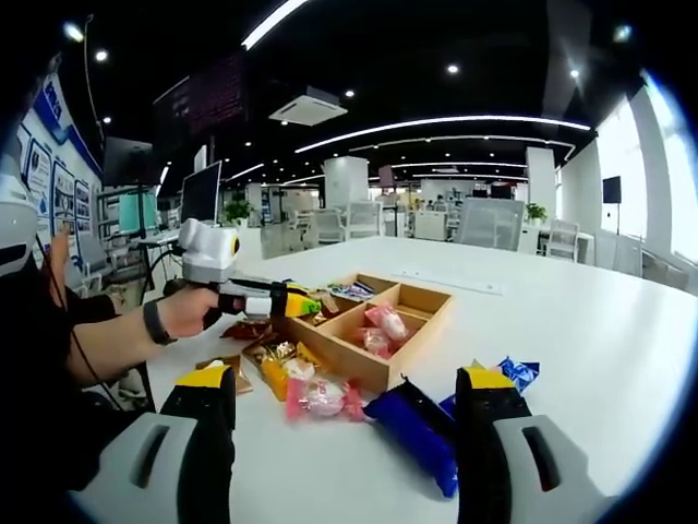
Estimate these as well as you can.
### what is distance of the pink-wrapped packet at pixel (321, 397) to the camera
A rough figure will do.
0.2 meters

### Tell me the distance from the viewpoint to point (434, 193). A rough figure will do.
5.4 meters

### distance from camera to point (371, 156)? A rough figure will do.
5.6 meters

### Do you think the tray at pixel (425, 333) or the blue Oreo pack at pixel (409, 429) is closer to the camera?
The blue Oreo pack

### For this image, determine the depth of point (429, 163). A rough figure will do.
5.3 meters

